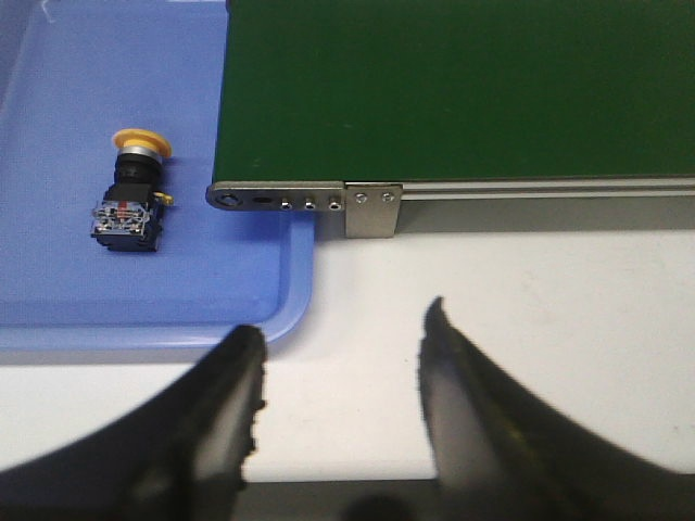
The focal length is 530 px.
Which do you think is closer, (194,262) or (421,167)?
(421,167)

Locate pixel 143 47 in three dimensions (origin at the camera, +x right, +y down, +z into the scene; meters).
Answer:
(-0.164, -0.152, 0.431)

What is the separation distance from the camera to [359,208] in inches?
12.78

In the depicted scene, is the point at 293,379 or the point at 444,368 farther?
the point at 293,379

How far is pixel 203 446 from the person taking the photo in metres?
0.082

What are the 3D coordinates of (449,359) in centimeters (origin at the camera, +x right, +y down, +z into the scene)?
(1.8, 2.2, 9.6)

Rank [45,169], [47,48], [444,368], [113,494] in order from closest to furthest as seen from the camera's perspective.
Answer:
[113,494] < [444,368] < [45,169] < [47,48]

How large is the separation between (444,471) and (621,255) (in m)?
0.310

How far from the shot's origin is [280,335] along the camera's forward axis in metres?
0.310

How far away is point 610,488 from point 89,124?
1.378ft

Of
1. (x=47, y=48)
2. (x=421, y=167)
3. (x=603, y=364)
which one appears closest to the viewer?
(x=421, y=167)

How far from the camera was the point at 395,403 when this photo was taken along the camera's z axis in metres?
0.322

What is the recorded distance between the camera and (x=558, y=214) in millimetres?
374

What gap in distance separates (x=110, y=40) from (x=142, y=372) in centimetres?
27.3

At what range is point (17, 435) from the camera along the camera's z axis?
0.310 meters

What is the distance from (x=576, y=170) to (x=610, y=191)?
2.8cm

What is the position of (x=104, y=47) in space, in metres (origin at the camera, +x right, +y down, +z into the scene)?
(-0.195, -0.152, 0.430)

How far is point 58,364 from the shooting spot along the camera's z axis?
12.80 inches

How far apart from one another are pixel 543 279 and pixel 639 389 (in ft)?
0.277

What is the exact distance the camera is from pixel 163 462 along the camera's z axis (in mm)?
69

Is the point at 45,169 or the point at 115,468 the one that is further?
the point at 45,169

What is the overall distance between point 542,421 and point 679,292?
33.3 cm

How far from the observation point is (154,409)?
0.265 feet
